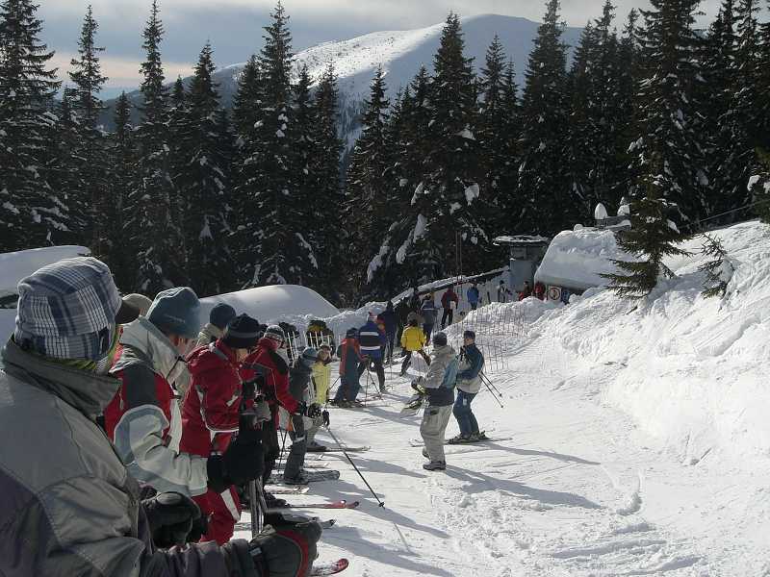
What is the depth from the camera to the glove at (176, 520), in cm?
220.0
